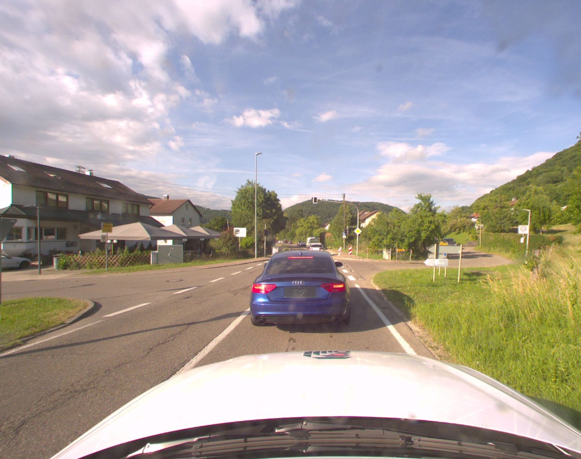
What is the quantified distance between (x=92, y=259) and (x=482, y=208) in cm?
6720

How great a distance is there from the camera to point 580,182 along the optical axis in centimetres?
1125

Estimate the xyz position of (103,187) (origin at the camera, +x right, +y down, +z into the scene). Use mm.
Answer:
(-22727, -4999, 38911)

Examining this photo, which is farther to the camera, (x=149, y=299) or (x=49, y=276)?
(x=49, y=276)

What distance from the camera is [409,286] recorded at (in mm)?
8606

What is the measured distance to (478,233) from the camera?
165 feet

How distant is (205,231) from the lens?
38.2 m

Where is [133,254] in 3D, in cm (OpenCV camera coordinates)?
(-1216, 204, 2432)

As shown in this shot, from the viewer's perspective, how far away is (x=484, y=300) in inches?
237

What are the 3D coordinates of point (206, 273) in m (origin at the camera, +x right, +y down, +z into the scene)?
(-4.62, 2.52, 16.95)

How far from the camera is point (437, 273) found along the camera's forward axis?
43.7ft

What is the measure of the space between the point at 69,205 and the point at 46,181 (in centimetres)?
273

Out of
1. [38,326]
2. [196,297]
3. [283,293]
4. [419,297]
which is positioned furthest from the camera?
[196,297]

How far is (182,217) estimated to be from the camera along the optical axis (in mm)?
54263

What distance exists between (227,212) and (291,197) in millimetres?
32918

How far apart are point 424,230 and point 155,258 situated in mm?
23279

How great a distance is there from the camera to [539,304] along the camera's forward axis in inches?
178

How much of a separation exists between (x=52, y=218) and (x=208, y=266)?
58.0 feet

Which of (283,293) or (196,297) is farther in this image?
(196,297)

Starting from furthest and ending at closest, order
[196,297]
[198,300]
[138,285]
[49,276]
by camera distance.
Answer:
1. [49,276]
2. [138,285]
3. [196,297]
4. [198,300]

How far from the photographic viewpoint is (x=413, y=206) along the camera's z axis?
28.0 meters

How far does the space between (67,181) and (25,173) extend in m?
3.40

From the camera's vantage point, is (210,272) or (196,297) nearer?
(196,297)
